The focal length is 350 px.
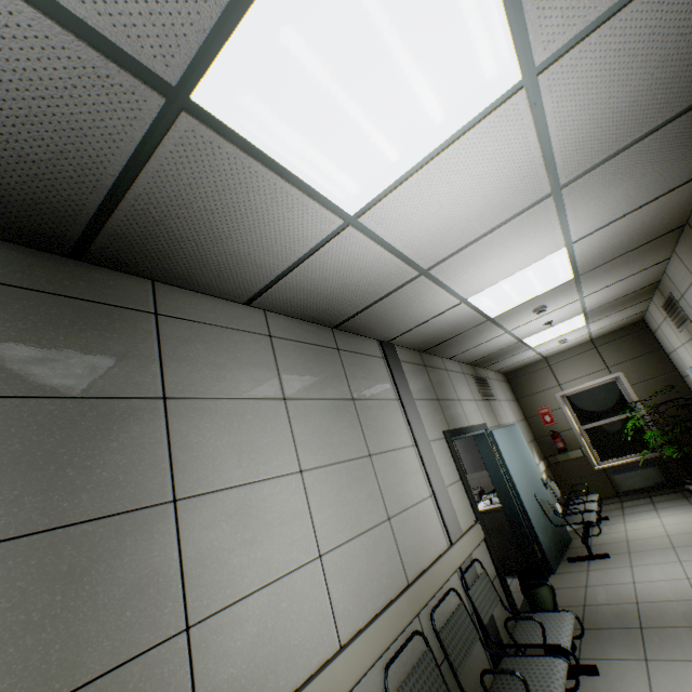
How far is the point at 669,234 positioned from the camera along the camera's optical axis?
349 cm

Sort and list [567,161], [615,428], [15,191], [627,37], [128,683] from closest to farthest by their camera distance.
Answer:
[128,683]
[15,191]
[627,37]
[567,161]
[615,428]

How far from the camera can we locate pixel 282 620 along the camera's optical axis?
1.70 m

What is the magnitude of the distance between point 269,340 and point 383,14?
1.87 metres

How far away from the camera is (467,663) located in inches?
104

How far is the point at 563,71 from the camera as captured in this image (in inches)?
58.9

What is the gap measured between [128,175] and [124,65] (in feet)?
1.35

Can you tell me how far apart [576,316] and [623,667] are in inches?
172

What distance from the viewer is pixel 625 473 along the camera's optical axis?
23.3 feet

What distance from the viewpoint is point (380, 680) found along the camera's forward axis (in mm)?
1975

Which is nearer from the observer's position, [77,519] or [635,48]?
[77,519]

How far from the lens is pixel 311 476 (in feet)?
7.41

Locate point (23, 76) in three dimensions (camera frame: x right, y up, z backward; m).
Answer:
(-0.94, 0.79, -1.01)

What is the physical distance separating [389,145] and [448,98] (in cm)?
29

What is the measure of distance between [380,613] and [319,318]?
2113 millimetres

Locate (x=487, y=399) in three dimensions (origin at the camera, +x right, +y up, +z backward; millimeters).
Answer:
(2630, -998, -6449)

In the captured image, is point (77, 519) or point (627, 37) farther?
point (627, 37)

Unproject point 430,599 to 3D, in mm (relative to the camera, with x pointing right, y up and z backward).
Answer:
(628, -1876, -2561)

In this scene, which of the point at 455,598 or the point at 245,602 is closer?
the point at 245,602

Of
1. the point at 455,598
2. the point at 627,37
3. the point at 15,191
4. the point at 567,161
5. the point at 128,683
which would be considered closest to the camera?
the point at 128,683

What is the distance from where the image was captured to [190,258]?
1887 mm

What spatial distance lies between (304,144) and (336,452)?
197 cm

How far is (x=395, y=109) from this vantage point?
1.43 metres
